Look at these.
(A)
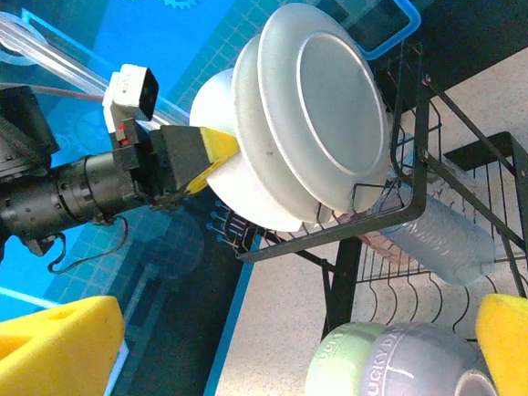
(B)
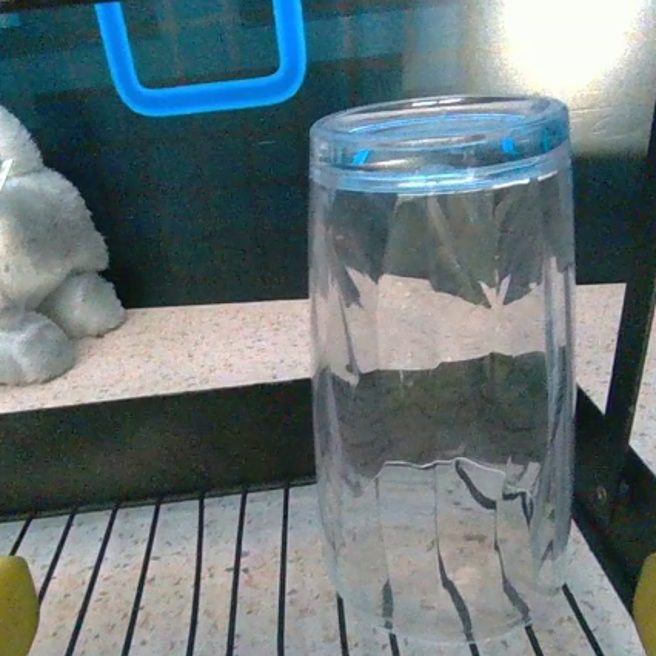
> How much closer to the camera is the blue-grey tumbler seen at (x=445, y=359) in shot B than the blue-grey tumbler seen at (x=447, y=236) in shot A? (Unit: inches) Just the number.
9.9
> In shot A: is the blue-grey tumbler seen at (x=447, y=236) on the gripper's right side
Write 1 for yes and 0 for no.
1
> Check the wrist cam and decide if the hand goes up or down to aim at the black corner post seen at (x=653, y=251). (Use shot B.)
up
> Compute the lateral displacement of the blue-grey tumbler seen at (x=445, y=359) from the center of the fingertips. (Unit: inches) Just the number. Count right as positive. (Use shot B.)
+1.1
